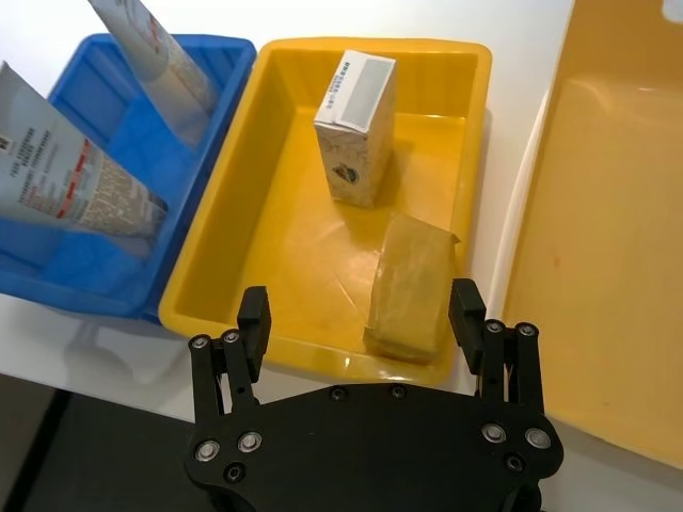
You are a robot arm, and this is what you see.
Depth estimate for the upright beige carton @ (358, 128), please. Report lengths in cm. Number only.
25.2

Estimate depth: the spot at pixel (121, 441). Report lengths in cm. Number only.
101.2

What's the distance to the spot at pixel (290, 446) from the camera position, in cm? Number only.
10.6

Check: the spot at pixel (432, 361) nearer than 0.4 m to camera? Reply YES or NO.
YES

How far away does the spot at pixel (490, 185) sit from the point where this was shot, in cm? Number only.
34.3

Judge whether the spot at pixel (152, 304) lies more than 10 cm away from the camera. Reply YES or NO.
YES

